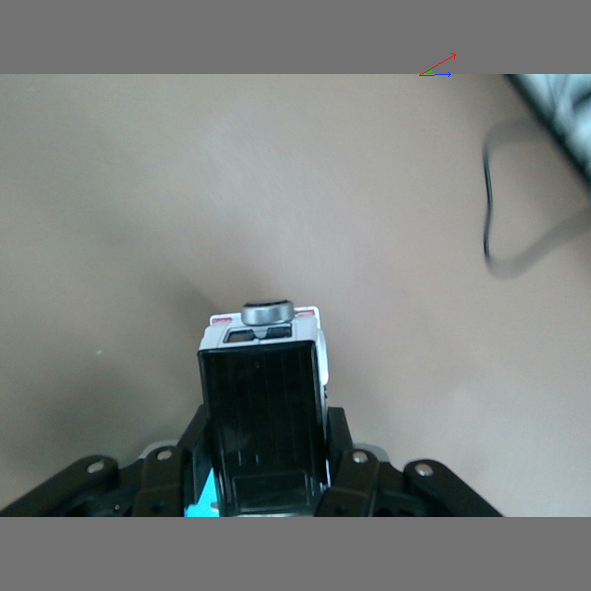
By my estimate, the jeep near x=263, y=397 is 12.8 centimeters from the camera.
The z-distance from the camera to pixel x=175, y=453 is 11.7 centimeters.
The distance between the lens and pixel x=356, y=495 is 9.3 centimeters.
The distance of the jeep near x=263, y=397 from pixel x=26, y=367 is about 32.0 centimeters.
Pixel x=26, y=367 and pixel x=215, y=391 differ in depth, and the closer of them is pixel x=215, y=391.
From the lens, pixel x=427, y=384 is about 36.5 centimeters away.
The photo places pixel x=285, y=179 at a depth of 33.1 centimeters.
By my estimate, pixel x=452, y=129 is 33.7 centimeters from the camera.
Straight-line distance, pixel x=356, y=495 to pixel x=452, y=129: 34.8 centimeters.
